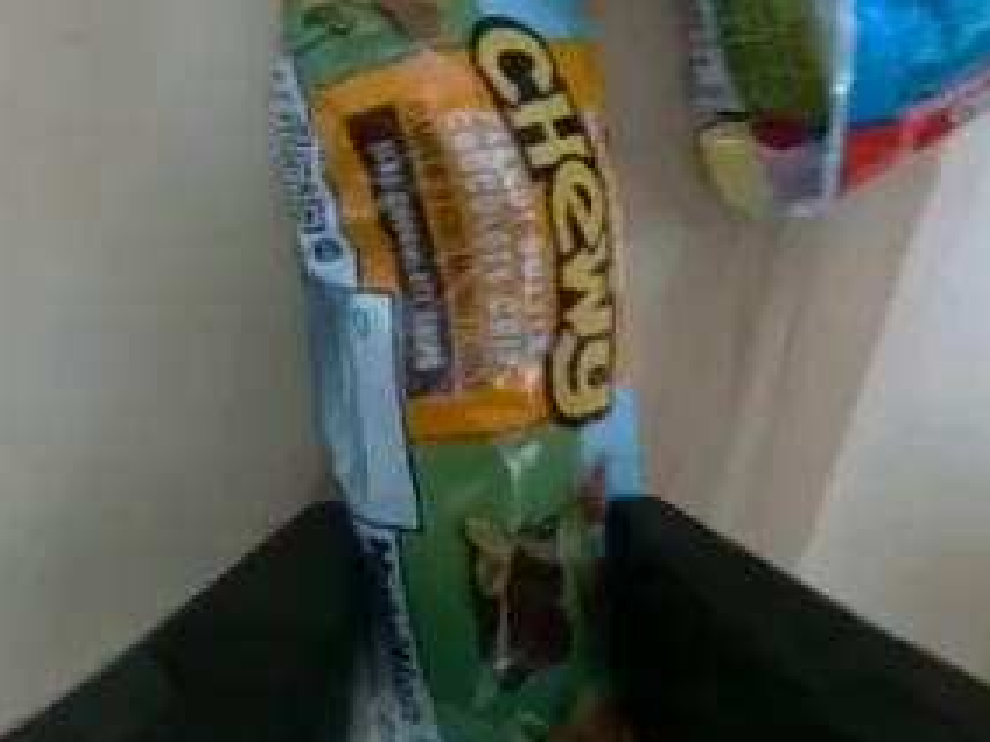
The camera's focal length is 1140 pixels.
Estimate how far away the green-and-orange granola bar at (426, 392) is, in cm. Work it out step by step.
Real span ≈ 2.4 cm
Edge pixels: (316, 405), (619, 370)
Span in the image = √((619 - 316)² + (405 - 370)²) = 305 px
Distance from the camera = focal length × real span / span in the image = 1140 × 2.4 / 305 = 9.0 cm
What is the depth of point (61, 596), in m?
0.10
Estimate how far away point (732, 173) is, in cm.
10.3
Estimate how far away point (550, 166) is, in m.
0.08
